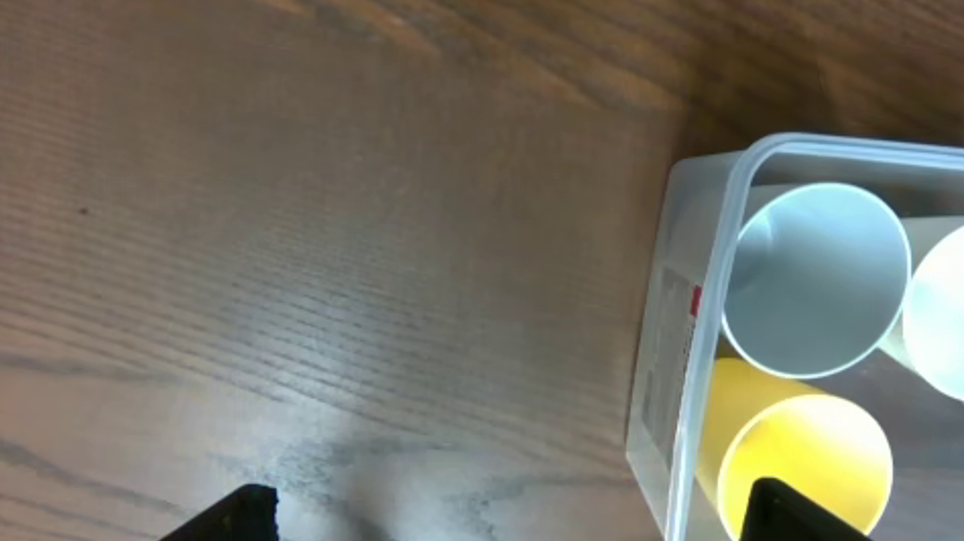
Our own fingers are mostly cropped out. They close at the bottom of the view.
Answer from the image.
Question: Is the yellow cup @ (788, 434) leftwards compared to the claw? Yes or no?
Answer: no

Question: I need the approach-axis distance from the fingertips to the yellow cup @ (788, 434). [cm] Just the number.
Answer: 14.7

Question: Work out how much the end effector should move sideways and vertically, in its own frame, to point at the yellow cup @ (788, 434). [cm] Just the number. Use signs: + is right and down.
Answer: [12.1, 10.5]

